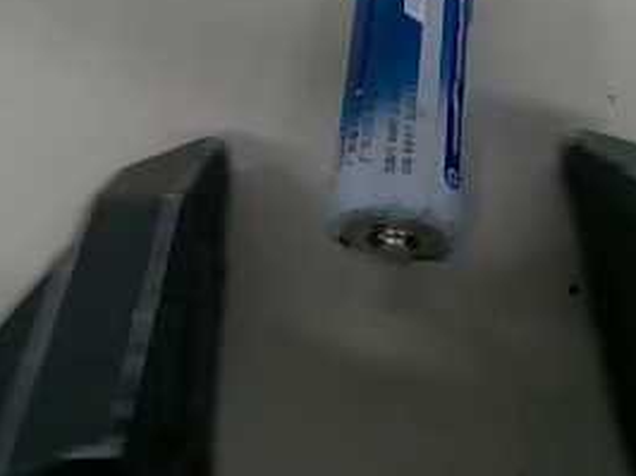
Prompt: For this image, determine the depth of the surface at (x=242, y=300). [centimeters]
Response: 10 cm.

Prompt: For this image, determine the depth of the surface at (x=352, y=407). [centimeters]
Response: 10 cm.

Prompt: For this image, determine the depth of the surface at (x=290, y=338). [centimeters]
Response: 10 cm.

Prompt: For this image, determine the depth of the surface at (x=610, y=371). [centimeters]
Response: 9 cm.

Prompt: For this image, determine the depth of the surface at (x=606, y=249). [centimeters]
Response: 9 cm.

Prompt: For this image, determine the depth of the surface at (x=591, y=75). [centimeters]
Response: 11 cm.

